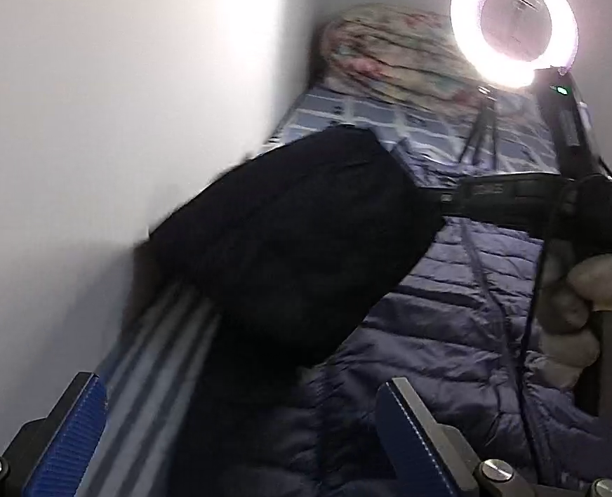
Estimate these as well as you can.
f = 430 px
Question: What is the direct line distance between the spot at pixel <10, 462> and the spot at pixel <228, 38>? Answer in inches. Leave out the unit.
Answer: 23.2

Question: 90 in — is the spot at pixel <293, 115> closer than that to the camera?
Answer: Yep.

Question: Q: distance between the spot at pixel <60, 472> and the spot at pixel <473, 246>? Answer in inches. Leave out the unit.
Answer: 23.4

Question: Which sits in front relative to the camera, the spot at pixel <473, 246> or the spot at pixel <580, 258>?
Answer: spot at pixel <580, 258>

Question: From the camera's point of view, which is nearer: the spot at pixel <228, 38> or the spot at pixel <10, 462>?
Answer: spot at pixel <10, 462>

